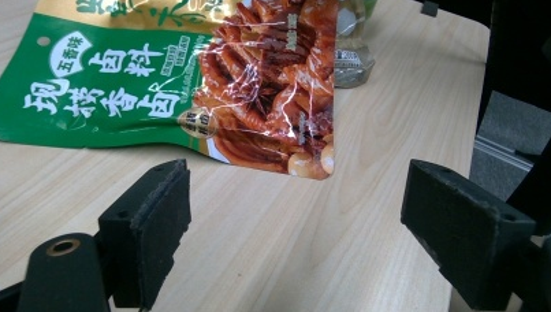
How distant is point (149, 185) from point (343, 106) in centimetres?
19.9

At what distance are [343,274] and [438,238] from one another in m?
0.084

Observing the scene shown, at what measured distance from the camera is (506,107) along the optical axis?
1.454 metres

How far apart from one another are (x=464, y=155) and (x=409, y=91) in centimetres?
7.9

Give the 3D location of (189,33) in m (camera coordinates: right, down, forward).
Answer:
(-0.065, -0.093, 0.224)

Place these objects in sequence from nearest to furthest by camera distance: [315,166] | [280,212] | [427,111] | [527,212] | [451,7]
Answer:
[280,212] < [315,166] < [427,111] < [527,212] < [451,7]

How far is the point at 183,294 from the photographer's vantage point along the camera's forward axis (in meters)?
0.139

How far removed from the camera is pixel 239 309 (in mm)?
138

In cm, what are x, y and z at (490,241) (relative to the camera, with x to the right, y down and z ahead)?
(4.8, 1.9, 6.6)

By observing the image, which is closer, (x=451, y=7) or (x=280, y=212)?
(x=280, y=212)

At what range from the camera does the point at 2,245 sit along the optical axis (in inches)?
5.57

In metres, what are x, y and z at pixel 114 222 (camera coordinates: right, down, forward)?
(-0.035, 0.014, 0.063)

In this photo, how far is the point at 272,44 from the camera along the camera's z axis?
0.226 metres

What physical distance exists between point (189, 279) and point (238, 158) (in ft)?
0.260

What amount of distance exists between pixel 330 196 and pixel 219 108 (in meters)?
0.092

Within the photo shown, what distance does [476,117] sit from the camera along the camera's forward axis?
0.264 meters

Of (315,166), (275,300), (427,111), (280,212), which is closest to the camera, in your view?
(275,300)

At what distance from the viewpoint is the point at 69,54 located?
0.696 feet

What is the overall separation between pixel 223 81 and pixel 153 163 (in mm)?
73

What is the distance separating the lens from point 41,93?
0.647 feet

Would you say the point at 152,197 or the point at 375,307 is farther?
the point at 375,307

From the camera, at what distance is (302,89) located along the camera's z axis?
8.52 inches

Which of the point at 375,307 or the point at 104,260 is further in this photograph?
the point at 375,307
